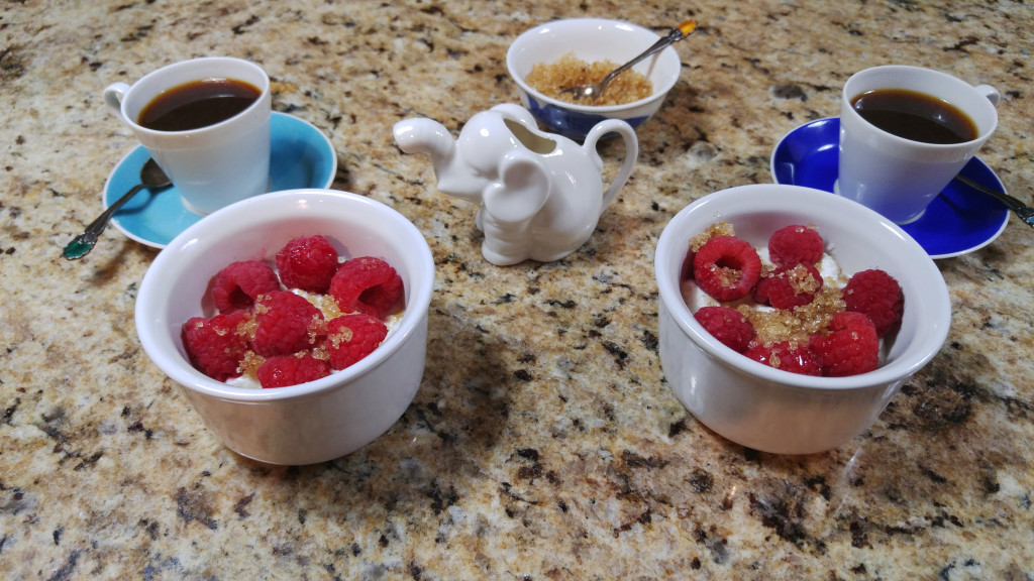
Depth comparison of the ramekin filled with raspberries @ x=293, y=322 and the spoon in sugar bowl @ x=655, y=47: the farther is the spoon in sugar bowl.
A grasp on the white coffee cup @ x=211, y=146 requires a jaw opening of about 6.8 centimetres.
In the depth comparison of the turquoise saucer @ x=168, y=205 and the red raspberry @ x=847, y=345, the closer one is the red raspberry.
